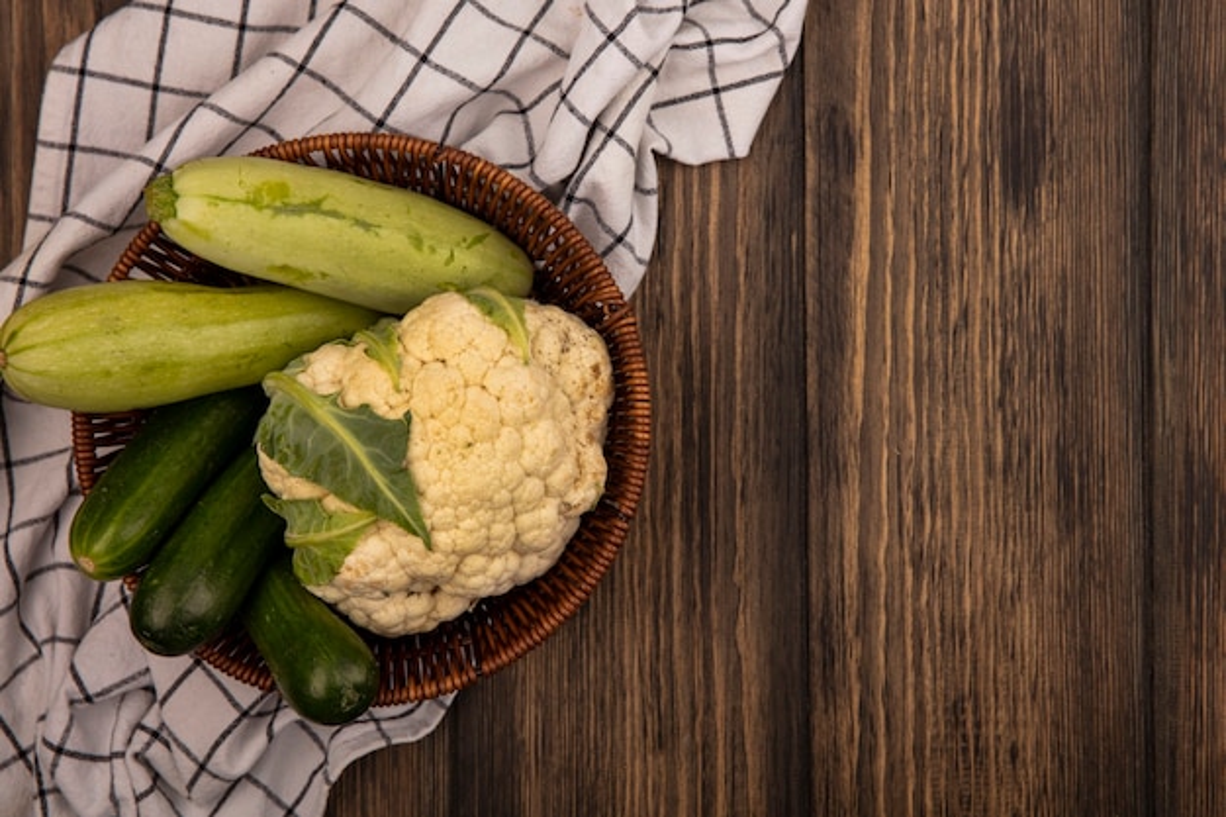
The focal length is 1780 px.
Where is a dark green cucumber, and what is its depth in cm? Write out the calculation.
Location: (208, 563)
Edges: (151, 651), (259, 467)
Apparent size = √((259 - 151)² + (651 - 467)²) = 213 px
Actual size ≈ 11.0 cm
Depth = focal length · actual size / apparent size = 1780 · 11.0 / 213 = 91.9 cm
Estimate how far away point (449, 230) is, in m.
0.942
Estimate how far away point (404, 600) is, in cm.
94.1
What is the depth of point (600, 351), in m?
0.949
